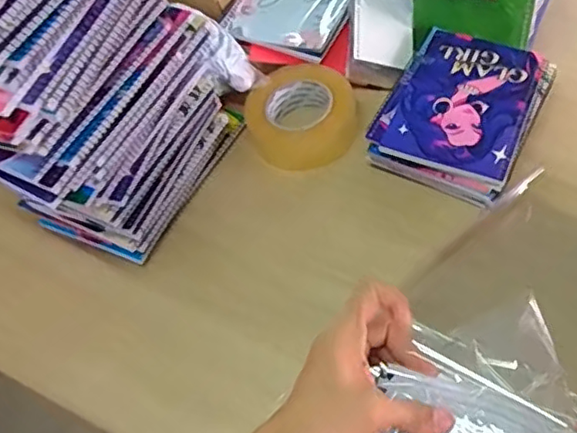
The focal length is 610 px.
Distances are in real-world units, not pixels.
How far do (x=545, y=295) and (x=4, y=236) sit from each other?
646 millimetres

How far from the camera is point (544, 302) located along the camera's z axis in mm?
610

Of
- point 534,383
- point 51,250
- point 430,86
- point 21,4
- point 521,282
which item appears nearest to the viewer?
point 534,383

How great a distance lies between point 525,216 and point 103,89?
46.1 centimetres

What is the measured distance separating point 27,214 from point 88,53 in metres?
0.331

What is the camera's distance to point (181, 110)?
718mm

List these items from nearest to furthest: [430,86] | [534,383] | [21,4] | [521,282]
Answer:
[534,383] < [21,4] < [521,282] < [430,86]

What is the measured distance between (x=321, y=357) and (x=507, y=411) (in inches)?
4.84

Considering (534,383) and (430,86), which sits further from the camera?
(430,86)

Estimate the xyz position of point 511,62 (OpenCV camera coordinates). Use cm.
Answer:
(28.2, -19.3, 72.8)

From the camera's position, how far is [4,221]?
0.815 meters

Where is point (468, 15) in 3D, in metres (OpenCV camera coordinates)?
(0.235, -0.260, 0.756)

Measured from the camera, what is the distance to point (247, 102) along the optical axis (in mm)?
798

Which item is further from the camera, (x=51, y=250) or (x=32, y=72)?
(x=51, y=250)

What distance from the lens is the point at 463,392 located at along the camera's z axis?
15.22 inches

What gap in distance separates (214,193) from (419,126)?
26.7 cm

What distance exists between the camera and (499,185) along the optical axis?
2.127 ft

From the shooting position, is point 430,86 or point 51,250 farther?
point 51,250

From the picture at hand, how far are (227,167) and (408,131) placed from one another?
0.234m

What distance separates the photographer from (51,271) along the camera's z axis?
0.796m

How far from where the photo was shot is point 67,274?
79.1 centimetres

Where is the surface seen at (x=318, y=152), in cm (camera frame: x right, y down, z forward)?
(4.3, -8.1, 76.7)

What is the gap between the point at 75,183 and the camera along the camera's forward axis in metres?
0.622
